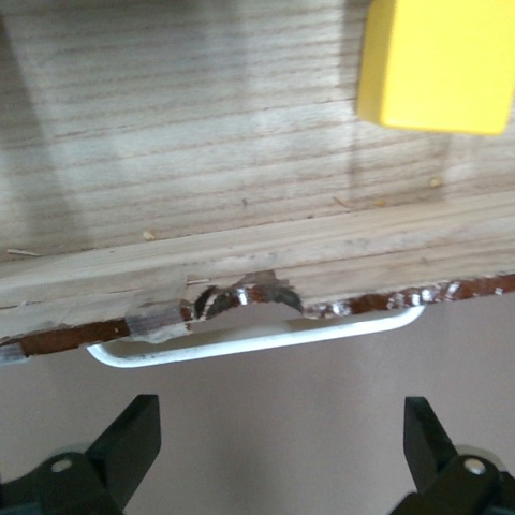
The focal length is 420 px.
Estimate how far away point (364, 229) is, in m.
0.193
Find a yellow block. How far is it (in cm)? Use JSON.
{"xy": [441, 59], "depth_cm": 14.7}
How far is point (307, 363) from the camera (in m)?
0.370
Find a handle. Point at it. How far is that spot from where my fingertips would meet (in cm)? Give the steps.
Where the fingertips would meet: pixel (282, 419), depth ≈ 16.4 cm
Handle: pixel (122, 354), depth ≈ 22.2 cm
Forward = object depth - fingertip depth = 22.2 - 16.4 = 5.8 cm
Right of the fingertips ≈ -8.9 cm
Down from the fingertips ≈ -1.3 cm
Total distance = sqrt(forward^2 + right^2 + down^2) = sqrt(5.8^2 + (-8.9)^2 + (-1.3)^2) = 10.7 cm
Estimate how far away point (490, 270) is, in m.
0.158
